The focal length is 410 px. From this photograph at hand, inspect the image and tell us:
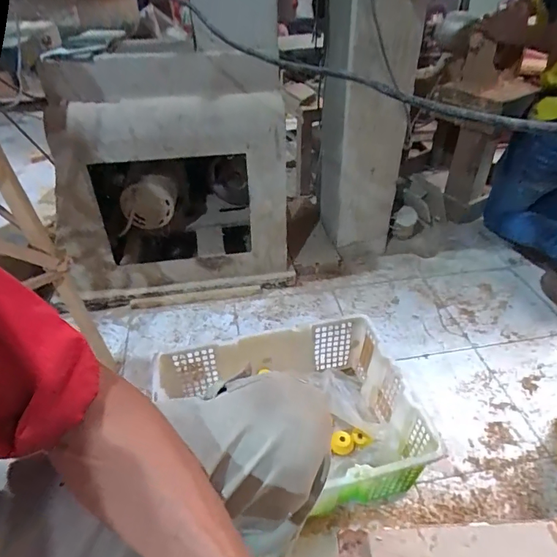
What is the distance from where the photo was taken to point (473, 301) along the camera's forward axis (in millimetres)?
1200

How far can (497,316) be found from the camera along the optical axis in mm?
1155

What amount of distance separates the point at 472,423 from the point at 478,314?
36.4 centimetres

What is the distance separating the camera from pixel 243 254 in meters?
1.26

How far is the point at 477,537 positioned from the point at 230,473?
0.21m

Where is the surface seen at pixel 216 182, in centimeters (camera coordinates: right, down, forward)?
(-20.9, -32.5, 139.6)

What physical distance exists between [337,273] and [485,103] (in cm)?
66.6

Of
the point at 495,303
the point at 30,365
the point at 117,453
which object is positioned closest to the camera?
the point at 30,365

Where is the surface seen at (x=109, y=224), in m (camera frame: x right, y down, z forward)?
(-0.524, -0.168, 1.289)

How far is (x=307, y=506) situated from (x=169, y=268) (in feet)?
3.09

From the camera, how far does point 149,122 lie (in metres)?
1.01

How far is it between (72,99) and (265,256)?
64.2 centimetres

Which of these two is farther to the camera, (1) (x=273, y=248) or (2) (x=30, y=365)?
(1) (x=273, y=248)

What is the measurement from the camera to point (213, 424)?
0.33m

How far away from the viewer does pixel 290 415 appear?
331 mm

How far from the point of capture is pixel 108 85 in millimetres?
1022

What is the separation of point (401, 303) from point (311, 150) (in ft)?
2.95

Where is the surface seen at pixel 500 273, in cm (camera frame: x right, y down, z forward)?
(68.6, -1.6, 127.7)

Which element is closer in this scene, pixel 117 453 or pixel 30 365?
pixel 30 365

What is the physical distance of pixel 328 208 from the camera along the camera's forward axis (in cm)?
144.9

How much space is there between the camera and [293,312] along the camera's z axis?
1.21 meters

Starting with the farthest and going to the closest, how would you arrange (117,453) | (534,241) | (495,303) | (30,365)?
(534,241), (495,303), (117,453), (30,365)

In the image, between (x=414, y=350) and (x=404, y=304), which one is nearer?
(x=414, y=350)
